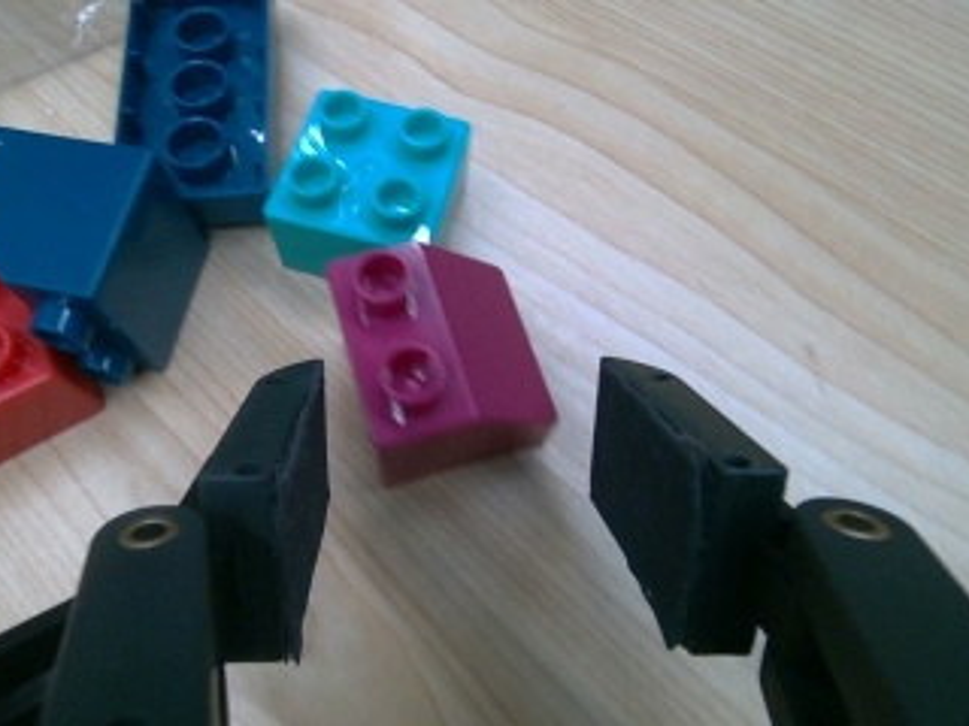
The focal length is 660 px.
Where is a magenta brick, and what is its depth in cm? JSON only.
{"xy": [455, 400], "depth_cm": 9.9}
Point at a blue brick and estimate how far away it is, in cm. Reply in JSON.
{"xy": [89, 234], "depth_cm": 10.4}
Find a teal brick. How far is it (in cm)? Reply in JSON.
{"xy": [367, 192], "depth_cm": 12.0}
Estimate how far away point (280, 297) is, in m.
0.134
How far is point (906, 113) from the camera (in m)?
0.150
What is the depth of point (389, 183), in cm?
11.8
